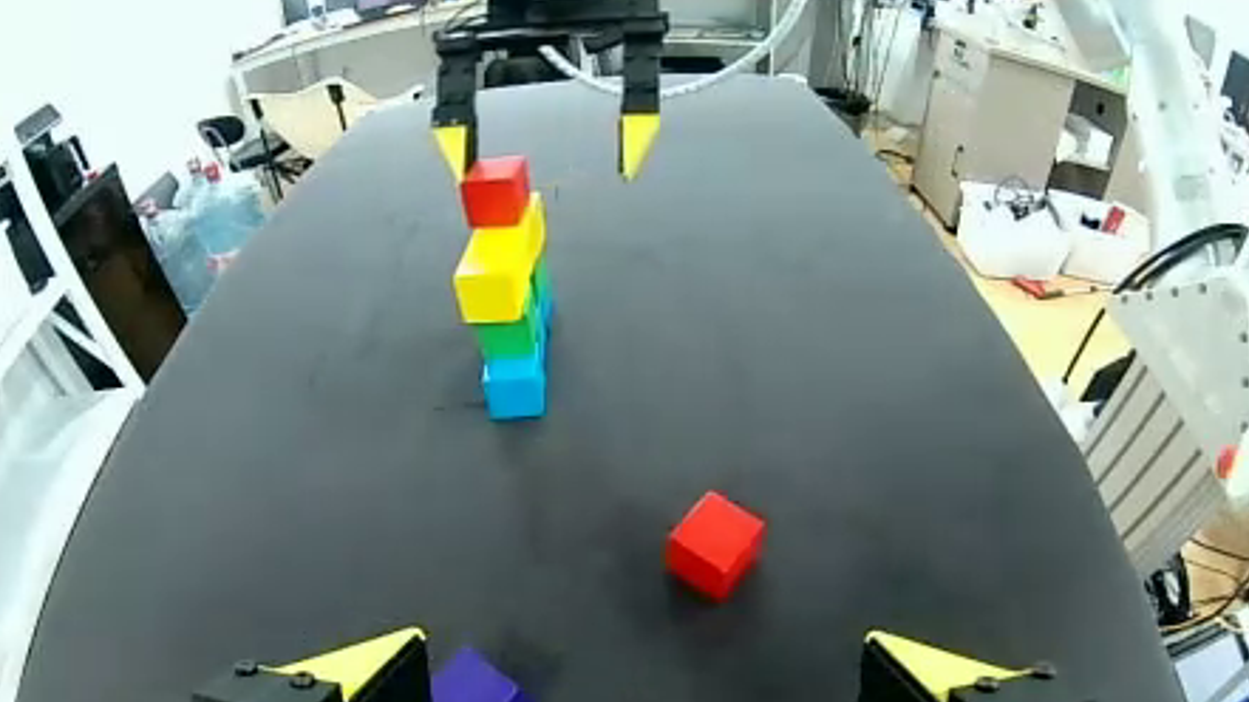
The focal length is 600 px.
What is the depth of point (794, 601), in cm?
25.7
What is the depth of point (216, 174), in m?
1.611
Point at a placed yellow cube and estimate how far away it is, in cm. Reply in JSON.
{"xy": [491, 281], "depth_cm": 28.5}
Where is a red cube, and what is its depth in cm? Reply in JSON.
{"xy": [717, 539], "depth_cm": 25.0}
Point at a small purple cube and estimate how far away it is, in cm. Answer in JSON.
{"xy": [480, 700], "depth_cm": 20.4}
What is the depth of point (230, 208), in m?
1.627
